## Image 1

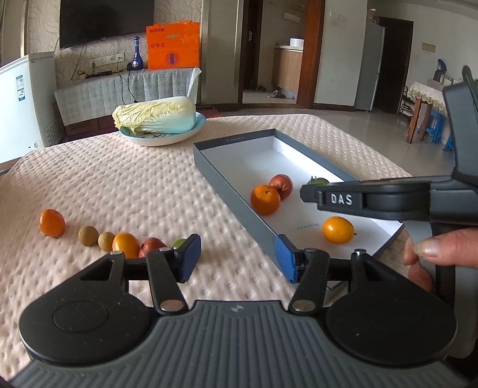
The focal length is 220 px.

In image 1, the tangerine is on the right.
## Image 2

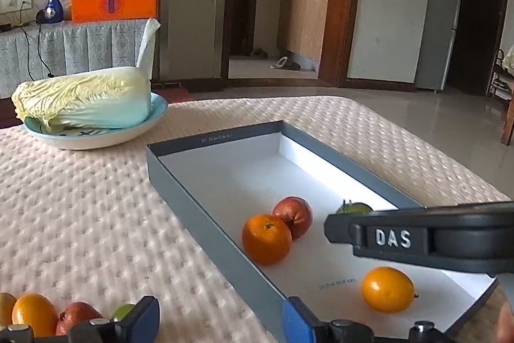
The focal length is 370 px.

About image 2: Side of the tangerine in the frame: right.
